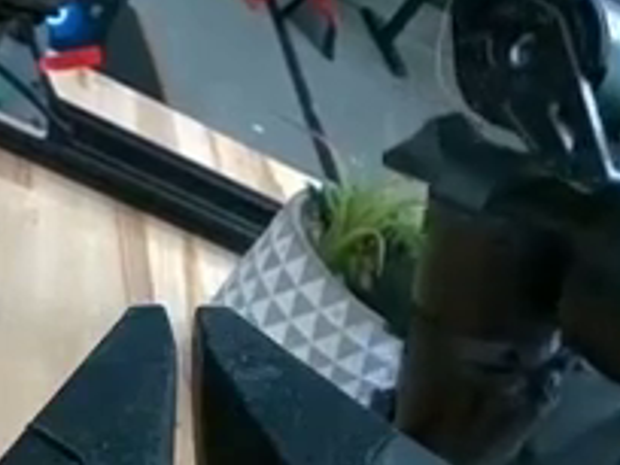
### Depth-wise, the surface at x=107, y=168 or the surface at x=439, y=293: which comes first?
the surface at x=439, y=293

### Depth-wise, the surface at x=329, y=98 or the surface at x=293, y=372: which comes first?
the surface at x=293, y=372

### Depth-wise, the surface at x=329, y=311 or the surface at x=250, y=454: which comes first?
the surface at x=250, y=454

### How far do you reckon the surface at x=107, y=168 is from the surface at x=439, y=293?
roughly 38.7 centimeters

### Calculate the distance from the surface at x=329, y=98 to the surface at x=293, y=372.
roughly 388.4 centimeters

